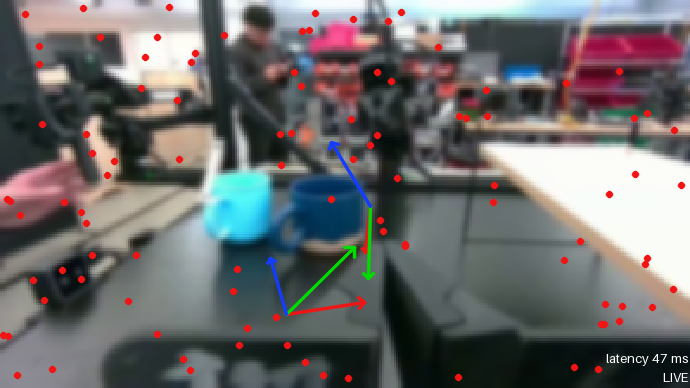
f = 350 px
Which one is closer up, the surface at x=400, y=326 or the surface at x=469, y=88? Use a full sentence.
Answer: Of the surface at x=400, y=326 and the surface at x=469, y=88, the lower depth value goes to the surface at x=400, y=326.
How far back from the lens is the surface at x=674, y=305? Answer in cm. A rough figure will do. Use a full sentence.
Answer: The camera sees the surface at x=674, y=305 at a depth of 16 cm.
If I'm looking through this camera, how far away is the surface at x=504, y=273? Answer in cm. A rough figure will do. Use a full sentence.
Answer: From where the picture was taken, the surface at x=504, y=273 is about 44 cm away.
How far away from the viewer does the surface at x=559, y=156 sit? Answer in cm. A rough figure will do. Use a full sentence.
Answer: From the viewpoint of this photo, the surface at x=559, y=156 is 41 cm away.
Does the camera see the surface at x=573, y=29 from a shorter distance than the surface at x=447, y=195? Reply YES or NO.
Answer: NO.
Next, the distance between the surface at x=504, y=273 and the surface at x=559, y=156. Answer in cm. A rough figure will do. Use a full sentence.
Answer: Going straight from the surface at x=504, y=273 to the surface at x=559, y=156 covers 16 cm.
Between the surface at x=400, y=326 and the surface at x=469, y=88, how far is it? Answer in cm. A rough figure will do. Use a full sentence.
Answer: As the crow flies, the surface at x=469, y=88 to the surface at x=400, y=326 is 405 cm.
